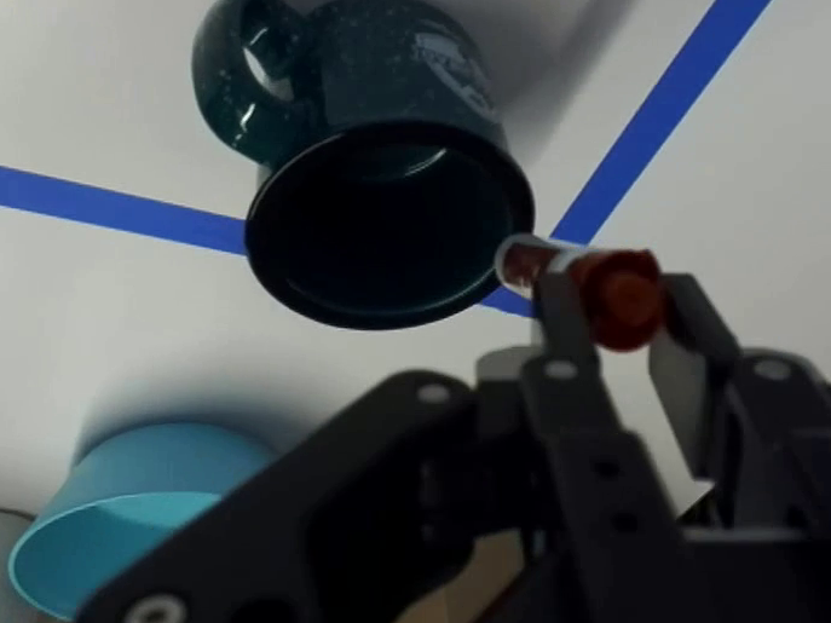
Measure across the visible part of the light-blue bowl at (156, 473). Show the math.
True size ≈ 14.5 cm
Edge pixels: (16, 587), (217, 426)
Apparent size = sqrt((217 - 16)^2 + (587 - 426)^2) = 258 px
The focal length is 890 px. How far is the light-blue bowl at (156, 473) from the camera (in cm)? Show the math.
Depth = focal length * true size / apparent size = 890 * 14.5 / 258 = 50.0 cm
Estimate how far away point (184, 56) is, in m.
0.36
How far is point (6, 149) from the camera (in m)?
0.38
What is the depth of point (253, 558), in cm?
9.0
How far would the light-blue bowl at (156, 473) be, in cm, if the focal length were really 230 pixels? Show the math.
Depth = focal length * true size / apparent size = 230 * 14.5 / 258 = 12.9 cm
